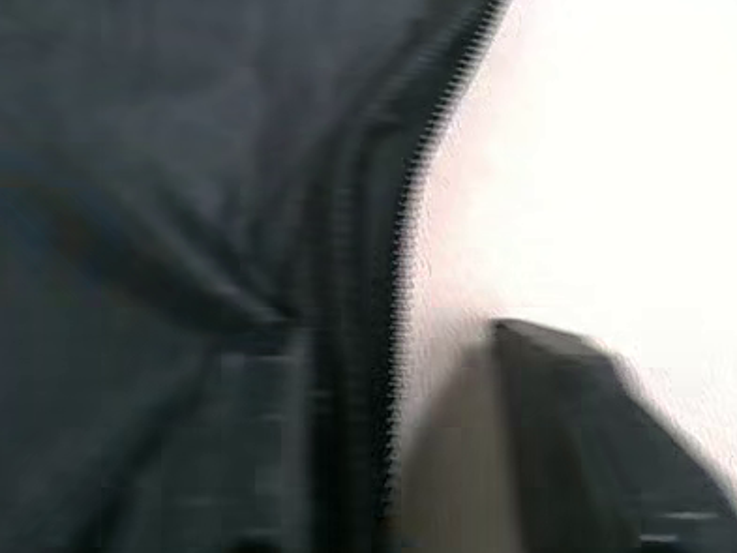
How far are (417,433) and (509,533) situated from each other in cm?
1.7

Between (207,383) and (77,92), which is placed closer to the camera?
(207,383)

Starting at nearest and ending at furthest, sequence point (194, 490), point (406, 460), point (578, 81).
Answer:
point (194, 490)
point (406, 460)
point (578, 81)

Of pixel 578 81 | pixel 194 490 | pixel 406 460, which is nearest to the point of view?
pixel 194 490

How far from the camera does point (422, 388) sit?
99 mm

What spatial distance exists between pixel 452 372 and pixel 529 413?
0.02 meters

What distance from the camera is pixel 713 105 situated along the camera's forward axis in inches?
4.87

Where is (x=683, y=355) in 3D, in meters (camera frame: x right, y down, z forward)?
(0.046, 0.012, 0.109)

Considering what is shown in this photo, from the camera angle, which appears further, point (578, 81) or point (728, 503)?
point (578, 81)

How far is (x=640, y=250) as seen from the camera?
0.12m

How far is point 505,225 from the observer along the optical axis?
0.382 feet

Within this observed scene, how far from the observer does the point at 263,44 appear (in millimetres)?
116

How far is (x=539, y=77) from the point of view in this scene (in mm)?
128

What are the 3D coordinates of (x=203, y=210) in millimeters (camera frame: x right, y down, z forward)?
(-23, -9, 103)

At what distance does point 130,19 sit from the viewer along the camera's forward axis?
116mm

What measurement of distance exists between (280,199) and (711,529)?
2.62 inches

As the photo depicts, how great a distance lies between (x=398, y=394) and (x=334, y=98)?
0.05m

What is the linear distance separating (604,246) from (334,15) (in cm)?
5.6

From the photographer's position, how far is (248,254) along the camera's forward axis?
0.10 meters

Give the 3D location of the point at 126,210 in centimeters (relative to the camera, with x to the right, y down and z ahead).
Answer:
(-3.4, -0.9, 10.2)

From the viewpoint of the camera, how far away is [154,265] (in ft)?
0.33

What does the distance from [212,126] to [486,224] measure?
4.5cm
